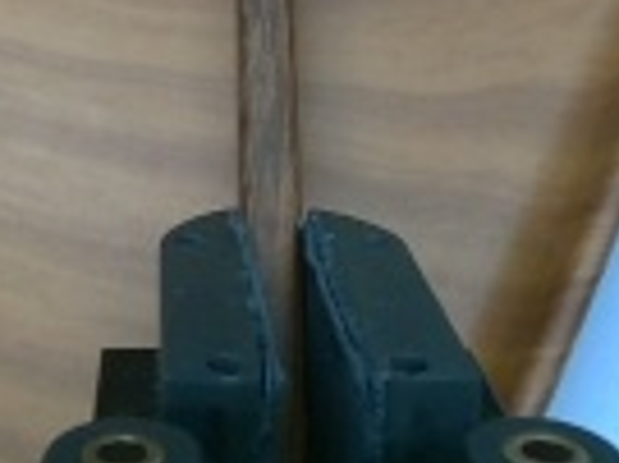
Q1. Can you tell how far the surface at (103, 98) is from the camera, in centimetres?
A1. 12.5 centimetres

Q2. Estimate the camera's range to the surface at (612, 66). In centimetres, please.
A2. 12.6 centimetres

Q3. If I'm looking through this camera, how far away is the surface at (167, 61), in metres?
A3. 0.127 metres

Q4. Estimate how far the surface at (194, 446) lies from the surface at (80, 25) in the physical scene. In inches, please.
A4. 2.9 inches

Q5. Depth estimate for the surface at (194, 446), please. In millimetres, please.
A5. 70 millimetres

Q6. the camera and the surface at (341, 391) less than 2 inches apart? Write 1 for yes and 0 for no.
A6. 0

